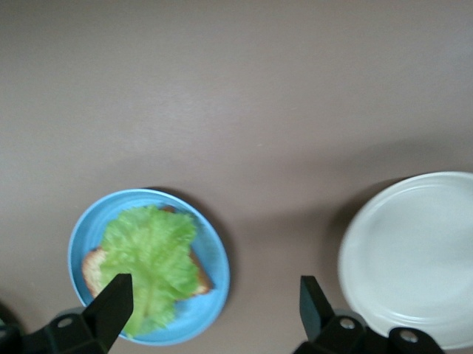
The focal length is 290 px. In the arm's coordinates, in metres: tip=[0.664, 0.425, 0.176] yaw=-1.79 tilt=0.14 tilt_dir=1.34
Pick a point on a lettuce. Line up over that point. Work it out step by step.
Lettuce: pixel (146, 241)
Where the gripper would land: (248, 211)
Offset right in the image ≈ -0.112 m
Offset up in the image ≈ -0.027 m
Image right, in the arm's axes = (cos(yaw), sin(yaw)) = (cos(-1.79), sin(-1.79)) = (-0.217, -0.976)
Image up, in the arm's axes = (-sin(yaw), cos(yaw)) = (0.976, -0.217)
Move = offset right × image right + offset up × image up = -0.112 × (-0.217, -0.976) + (-0.027) × (0.976, -0.217) = (-0.002, 0.115) m
Goal = tip + move = (0.664, 0.425) + (-0.002, 0.115) = (0.662, 0.540) m
Distance to move = √((-0.002)² + 0.115²) = 0.115 m
Lined up already (within 0.02 m)? 0.115 ≥ 0.02, so no
